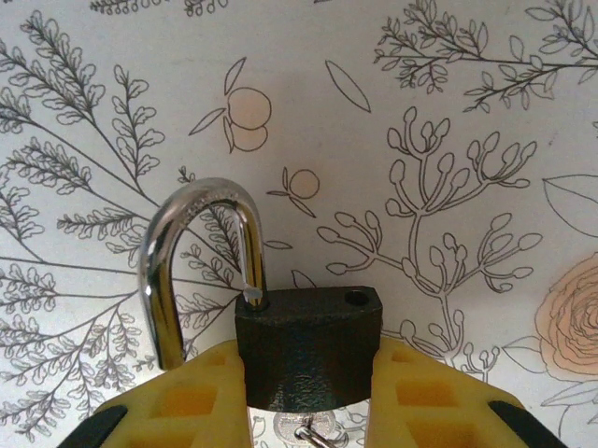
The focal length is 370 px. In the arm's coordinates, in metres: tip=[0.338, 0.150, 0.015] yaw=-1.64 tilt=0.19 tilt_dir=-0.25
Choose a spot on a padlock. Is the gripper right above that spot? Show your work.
Padlock: at (308, 350)
Going straight down, the gripper lands at: (306, 362)
Gap right in the picture ≈ 0.000 m
Gap up in the picture ≈ 0.012 m
Picture right, in the arm's axes = (cos(yaw), sin(yaw)) = (cos(-1.64), sin(-1.64)) = (-0.069, -0.998)
Picture up, in the arm's axes = (-sin(yaw), cos(yaw)) = (0.998, -0.069)
Move = gap right * picture right + gap up * picture up = 0.000 * (-0.069, -0.998) + 0.012 * (0.998, -0.069) = (0.012, -0.001) m
Goal = tip + move = (0.338, 0.150) + (0.012, -0.001) = (0.350, 0.149) m
Distance to move = sqrt(0.012^2 + (-0.001)^2) = 0.012 m
Lined up (within 0.02 m)? 0.012 < 0.02, so yes
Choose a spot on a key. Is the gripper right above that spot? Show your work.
Key: at (306, 433)
Going straight down, the gripper lands at: (306, 362)
Gap right in the picture ≈ -0.001 m
Gap up in the picture ≈ -0.021 m
Picture right, in the arm's axes = (cos(yaw), sin(yaw)) = (cos(-1.64), sin(-1.64)) = (-0.069, -0.998)
Picture up, in the arm's axes = (-sin(yaw), cos(yaw)) = (0.998, -0.069)
Move = gap right * picture right + gap up * picture up = -0.001 * (-0.069, -0.998) + (-0.021) * (0.998, -0.069) = (-0.021, 0.002) m
Goal = tip + move = (0.338, 0.150) + (-0.021, 0.002) = (0.317, 0.152) m
Distance to move = sqrt((-0.021)^2 + 0.002^2) = 0.021 m
Lined up (within 0.02 m)? 0.021 >= 0.02, so no
